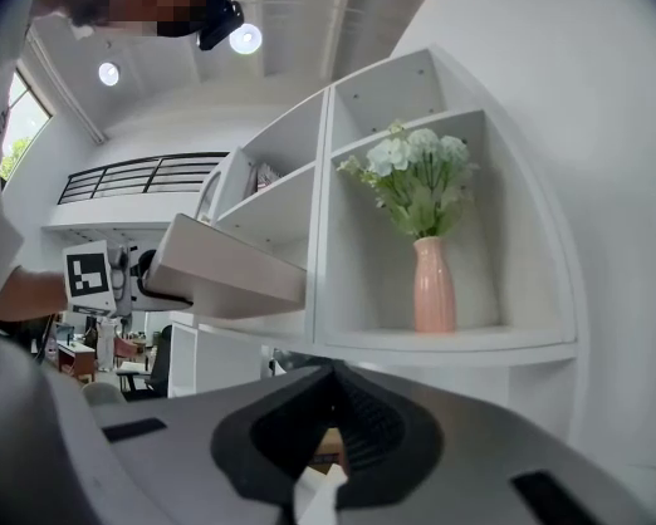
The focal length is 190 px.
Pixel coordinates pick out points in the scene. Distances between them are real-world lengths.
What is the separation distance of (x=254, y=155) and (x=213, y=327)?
2.025 feet

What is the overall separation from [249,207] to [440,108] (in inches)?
24.13

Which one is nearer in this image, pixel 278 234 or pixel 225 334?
pixel 225 334

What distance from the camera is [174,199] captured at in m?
2.211

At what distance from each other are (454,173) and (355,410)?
309 millimetres

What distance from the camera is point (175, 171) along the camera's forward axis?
2422 millimetres

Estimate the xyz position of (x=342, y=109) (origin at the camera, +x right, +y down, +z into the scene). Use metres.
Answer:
(0.034, -0.391, 0.409)

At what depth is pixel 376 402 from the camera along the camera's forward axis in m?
0.068

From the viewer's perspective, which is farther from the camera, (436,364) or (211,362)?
(211,362)

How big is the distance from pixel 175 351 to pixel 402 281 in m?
0.805

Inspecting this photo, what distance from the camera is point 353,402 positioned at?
0.084 metres

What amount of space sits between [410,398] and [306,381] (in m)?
0.053

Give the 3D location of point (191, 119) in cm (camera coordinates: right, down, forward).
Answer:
(-260.6, -272.5, 268.0)

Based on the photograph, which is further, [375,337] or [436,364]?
[375,337]

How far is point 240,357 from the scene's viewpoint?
0.514 meters

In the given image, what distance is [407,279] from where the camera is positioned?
414 mm

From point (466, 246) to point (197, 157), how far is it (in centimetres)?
364.0

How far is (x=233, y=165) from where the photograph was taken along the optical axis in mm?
600

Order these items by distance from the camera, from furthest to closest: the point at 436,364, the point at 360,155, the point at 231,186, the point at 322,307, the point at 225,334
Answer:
the point at 231,186, the point at 225,334, the point at 360,155, the point at 322,307, the point at 436,364

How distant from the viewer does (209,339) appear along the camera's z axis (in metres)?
0.451

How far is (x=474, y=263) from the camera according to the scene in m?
0.342

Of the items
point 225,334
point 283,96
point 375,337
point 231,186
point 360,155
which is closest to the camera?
point 375,337

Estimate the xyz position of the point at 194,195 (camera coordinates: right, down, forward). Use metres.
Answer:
(-1.862, -0.943, 2.266)
